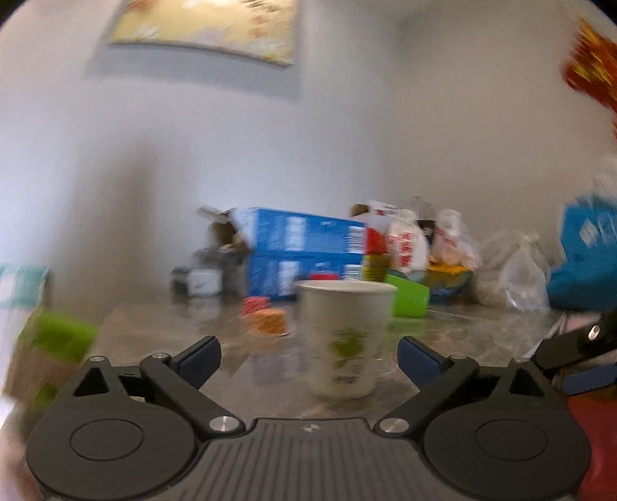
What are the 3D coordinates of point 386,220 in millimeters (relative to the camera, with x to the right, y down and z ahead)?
(284, -193, 1009)

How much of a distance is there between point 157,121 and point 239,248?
524 millimetres

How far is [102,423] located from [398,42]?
6.249ft

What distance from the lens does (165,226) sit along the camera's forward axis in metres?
0.76

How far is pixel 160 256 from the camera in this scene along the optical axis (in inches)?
29.93

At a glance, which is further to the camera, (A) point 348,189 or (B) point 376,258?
(A) point 348,189

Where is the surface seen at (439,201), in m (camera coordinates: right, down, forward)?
(0.571, -0.313, 1.135)

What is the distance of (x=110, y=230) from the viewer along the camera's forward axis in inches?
26.64

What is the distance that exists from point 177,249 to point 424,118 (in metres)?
1.25

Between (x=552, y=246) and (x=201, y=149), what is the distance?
119.5cm

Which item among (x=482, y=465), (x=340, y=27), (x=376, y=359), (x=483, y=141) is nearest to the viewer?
(x=482, y=465)

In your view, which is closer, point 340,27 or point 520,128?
point 520,128

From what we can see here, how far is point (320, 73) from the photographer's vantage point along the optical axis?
983 mm

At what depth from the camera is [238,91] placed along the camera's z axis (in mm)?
832

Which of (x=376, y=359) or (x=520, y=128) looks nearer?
(x=376, y=359)

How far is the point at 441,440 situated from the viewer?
5.0cm

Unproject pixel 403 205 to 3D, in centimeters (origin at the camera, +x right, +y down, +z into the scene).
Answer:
(43.1, -30.4, 122.0)

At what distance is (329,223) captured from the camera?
0.72 meters

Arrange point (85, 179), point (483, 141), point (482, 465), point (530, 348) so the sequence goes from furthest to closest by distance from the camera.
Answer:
point (483, 141)
point (85, 179)
point (530, 348)
point (482, 465)

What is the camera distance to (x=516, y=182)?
81.6 centimetres

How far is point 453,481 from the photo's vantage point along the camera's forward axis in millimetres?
37

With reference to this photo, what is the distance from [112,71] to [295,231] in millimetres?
843

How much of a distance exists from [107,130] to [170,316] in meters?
0.67
